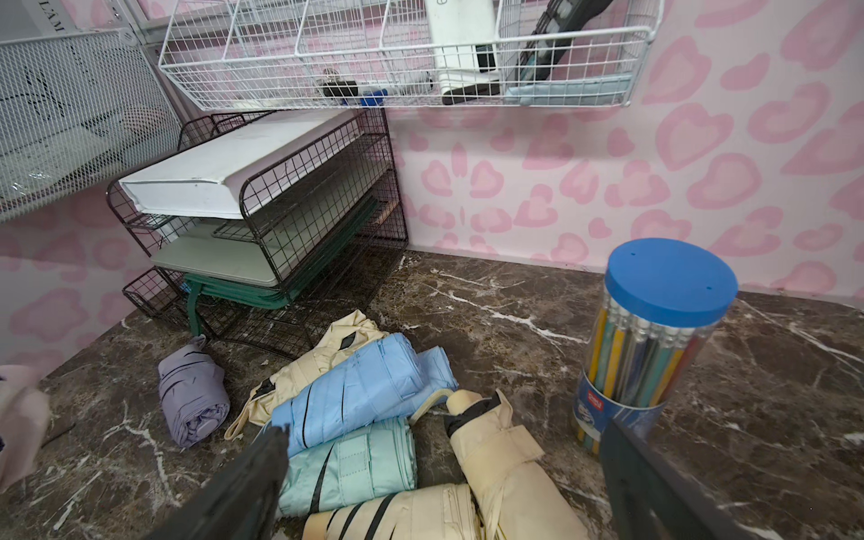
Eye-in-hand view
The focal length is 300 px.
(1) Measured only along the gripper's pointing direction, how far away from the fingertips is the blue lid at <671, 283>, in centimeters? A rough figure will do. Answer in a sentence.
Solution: Only counting the approach direction, the blue lid at <671, 283> is forward of the fingertip plane by 11cm.
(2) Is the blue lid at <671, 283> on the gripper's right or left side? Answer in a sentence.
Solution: Relative to the end effector, the blue lid at <671, 283> falls on the right.
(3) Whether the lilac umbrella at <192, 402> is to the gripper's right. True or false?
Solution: false
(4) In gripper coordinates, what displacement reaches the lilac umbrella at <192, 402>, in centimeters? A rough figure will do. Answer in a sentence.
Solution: Using the gripper's own axes, the move from the fingertips to the lilac umbrella at <192, 402> is 30cm left, 21cm down and 20cm forward.
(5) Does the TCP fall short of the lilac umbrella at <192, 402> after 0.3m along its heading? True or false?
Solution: false
